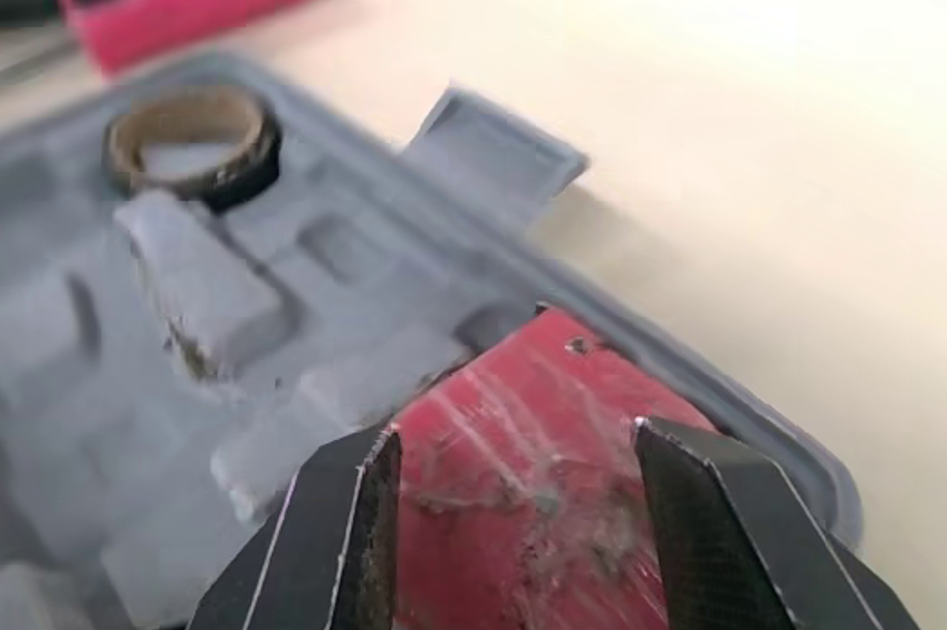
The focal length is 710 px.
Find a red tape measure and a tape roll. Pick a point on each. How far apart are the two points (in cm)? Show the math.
Red tape measure: at (529, 515), depth ~ 10.6 cm
Tape roll: at (192, 138), depth ~ 19.1 cm
Difference in the image plane ~ 12.0 cm
Depth difference = 19.1 - 10.6 = 8.5 cm
Distance = sqrt(difference in the image plane**2 + depth difference**2) = sqrt(12.0**2 + 8.5**2) = 14.7 cm
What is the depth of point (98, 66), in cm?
23.4
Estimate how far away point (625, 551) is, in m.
0.103
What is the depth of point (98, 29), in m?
0.225
